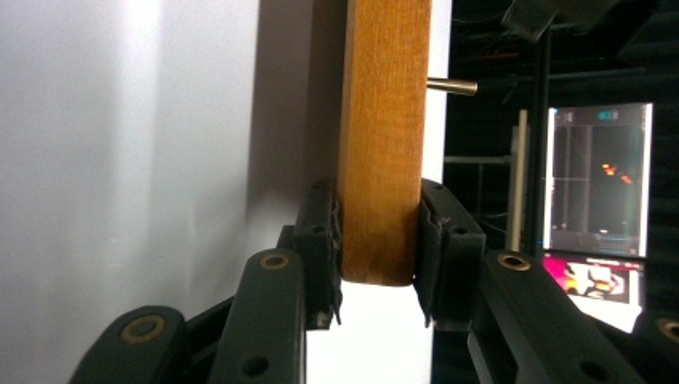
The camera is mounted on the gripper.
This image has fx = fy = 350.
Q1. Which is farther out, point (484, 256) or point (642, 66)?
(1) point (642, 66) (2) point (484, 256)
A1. 1

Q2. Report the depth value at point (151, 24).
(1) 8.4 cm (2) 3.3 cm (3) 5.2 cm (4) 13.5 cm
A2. 1

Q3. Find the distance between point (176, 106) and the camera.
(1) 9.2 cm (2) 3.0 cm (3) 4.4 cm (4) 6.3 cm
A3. 1

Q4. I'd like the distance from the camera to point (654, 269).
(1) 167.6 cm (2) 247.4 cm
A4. 1

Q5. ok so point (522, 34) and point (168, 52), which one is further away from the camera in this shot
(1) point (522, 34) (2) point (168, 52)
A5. 1

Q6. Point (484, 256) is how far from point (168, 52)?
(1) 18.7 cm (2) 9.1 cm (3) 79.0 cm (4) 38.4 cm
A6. 2

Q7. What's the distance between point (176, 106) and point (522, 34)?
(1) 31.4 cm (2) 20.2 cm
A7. 2

